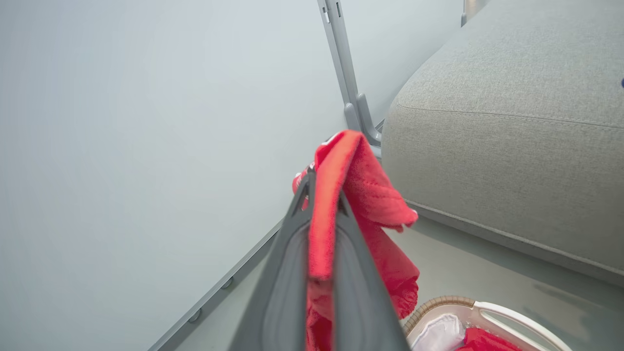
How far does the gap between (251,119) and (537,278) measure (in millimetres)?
675

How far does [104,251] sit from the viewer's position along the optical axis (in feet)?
1.285

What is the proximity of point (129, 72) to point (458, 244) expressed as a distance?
0.737 meters

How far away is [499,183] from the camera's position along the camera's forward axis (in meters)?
0.368

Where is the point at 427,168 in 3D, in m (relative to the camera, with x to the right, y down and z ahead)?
(0.219, 0.004, 0.451)

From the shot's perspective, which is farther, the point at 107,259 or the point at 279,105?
the point at 279,105

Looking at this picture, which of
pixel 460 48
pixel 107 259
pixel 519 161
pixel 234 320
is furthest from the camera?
pixel 234 320

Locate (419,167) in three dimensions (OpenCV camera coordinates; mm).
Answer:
(208, 1, 460)

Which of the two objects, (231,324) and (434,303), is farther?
(231,324)

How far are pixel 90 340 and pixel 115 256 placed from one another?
17.0cm

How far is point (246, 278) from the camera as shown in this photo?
65.2cm

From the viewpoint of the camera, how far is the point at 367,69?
79.1cm

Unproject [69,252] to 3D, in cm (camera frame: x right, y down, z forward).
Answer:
(-39.2, 13.9, 35.7)

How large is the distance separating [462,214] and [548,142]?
0.199m

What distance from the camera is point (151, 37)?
0.373 meters

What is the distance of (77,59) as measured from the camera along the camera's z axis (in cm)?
31.6

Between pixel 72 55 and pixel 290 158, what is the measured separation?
455 mm

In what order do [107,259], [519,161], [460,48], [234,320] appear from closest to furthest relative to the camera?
[519,161]
[107,259]
[460,48]
[234,320]

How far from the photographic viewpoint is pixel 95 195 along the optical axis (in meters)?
0.367

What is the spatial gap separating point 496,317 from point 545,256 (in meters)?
0.193

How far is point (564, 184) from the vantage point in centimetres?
30.8

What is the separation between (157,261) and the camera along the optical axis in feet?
1.505

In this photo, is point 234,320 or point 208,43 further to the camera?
point 234,320
